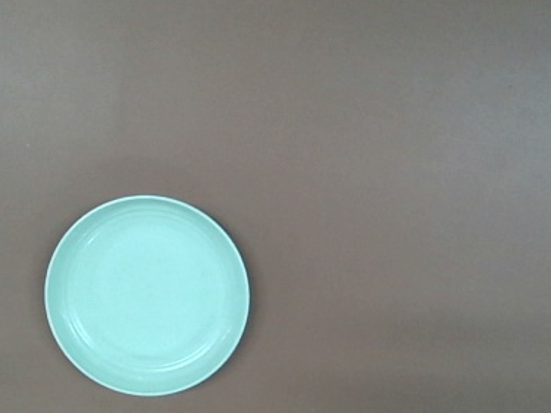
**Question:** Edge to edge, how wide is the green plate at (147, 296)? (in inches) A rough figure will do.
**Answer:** 8

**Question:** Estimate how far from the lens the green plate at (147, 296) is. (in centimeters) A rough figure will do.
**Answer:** 57

